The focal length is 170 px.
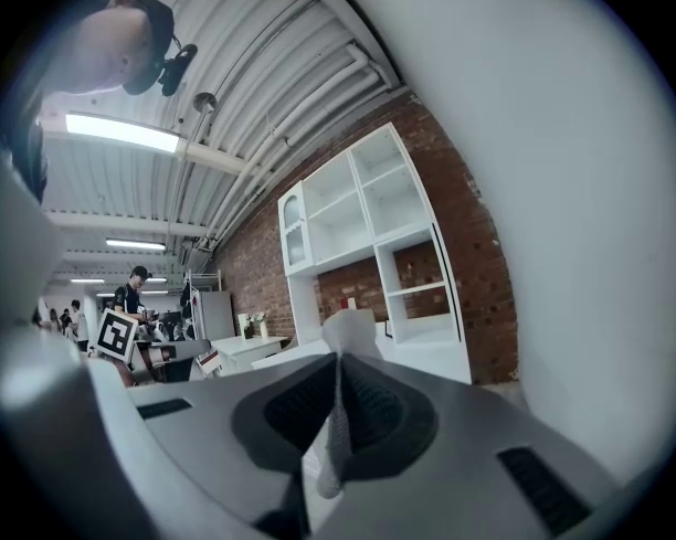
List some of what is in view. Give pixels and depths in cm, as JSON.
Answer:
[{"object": "cloth", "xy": [344, 330], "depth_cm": 12.8}]

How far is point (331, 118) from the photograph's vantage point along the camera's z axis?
3.999 feet

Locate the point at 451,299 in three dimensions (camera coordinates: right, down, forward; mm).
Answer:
(446, 118, 574)

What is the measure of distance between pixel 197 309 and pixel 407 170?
10.331ft

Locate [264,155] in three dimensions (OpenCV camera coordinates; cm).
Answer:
(-82.4, -127.8, 155.4)

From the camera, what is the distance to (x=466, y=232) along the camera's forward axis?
78.4cm

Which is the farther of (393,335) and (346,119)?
(346,119)

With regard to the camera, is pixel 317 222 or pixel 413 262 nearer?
pixel 413 262

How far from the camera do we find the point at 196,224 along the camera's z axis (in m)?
2.713

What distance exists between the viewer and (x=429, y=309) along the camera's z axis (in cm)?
89.3

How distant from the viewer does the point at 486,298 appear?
70.7 cm

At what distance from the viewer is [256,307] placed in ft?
6.769

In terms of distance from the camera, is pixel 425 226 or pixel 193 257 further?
pixel 193 257

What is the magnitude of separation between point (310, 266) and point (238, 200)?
1824 millimetres

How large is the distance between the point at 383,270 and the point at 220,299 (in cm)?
272.8

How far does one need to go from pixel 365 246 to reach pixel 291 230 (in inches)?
23.87

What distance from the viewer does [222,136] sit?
4.431ft

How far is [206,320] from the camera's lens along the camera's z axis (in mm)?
2101
